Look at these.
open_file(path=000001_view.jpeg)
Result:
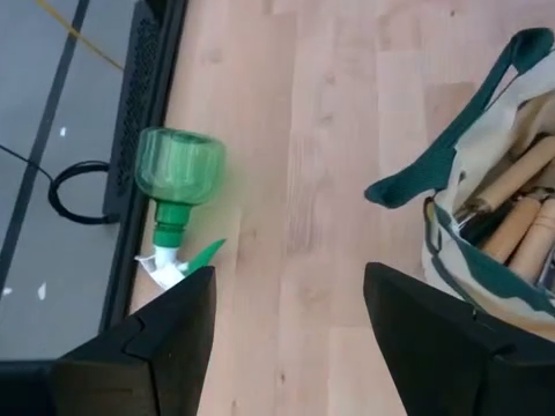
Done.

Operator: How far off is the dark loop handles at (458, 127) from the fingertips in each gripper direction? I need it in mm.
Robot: right 120, up 25, forward 145
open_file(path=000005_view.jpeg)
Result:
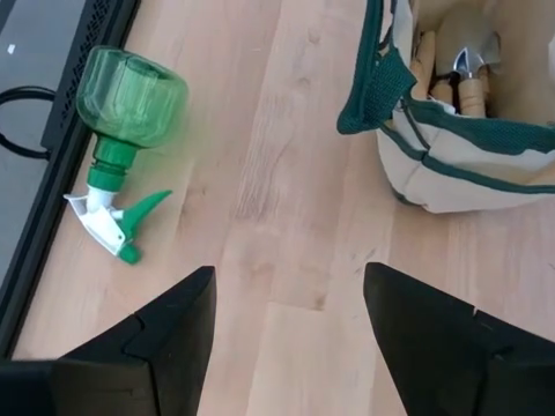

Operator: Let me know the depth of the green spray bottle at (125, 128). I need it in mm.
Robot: 308
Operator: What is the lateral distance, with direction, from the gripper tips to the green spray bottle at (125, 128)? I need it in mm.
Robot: left 116
